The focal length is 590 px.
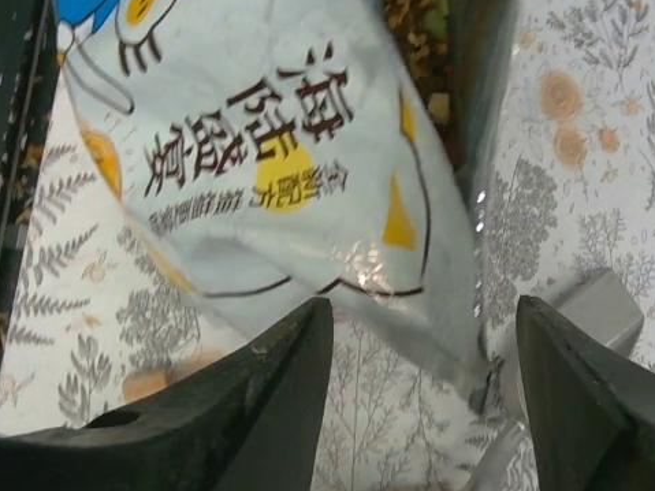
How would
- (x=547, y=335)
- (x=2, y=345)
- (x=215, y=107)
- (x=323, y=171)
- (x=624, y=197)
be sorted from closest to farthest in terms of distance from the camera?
(x=547, y=335)
(x=323, y=171)
(x=215, y=107)
(x=2, y=345)
(x=624, y=197)

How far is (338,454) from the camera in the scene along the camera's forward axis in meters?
0.386

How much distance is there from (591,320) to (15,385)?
14.47 inches

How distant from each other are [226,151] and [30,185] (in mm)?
222

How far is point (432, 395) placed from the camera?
40.2 centimetres

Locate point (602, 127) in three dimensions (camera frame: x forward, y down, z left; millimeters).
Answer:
(446, -95, -221)

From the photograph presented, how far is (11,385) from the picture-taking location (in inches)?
13.97

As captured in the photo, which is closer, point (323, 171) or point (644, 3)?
point (323, 171)

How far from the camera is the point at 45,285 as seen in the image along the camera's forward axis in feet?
1.185

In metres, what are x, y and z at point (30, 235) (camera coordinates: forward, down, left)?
(0.362, -0.006, 0.163)

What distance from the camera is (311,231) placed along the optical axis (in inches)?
6.82

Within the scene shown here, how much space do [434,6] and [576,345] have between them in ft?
0.727

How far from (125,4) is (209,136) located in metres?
0.062

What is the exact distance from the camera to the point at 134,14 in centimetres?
20.5

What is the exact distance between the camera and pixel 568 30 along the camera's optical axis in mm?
445

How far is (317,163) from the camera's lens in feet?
0.541

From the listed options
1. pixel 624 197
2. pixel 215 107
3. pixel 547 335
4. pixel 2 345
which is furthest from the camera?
pixel 624 197

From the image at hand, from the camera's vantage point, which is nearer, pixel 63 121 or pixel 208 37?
pixel 208 37

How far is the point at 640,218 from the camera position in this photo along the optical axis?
447 mm

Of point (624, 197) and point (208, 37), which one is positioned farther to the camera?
point (624, 197)

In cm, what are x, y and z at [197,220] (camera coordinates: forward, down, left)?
(20.1, -0.8, 4.1)

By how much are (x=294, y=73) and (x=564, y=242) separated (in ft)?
1.095

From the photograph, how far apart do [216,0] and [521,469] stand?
37.5 cm
